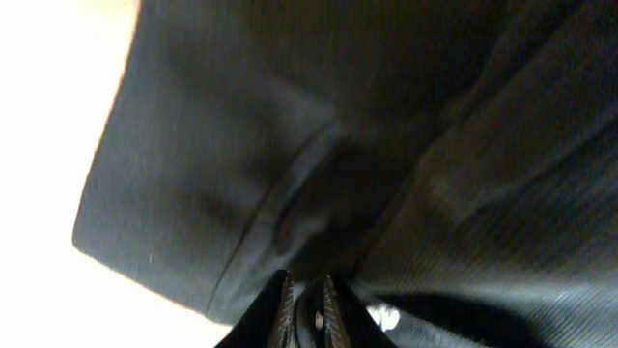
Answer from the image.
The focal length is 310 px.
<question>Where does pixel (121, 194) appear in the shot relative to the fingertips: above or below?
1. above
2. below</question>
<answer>1</answer>
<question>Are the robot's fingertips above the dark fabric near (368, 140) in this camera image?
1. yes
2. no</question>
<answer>2</answer>
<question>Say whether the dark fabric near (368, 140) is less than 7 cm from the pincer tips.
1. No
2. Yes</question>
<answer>2</answer>
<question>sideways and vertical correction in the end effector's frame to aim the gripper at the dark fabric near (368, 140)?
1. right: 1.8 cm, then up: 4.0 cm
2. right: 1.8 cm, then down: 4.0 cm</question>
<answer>1</answer>
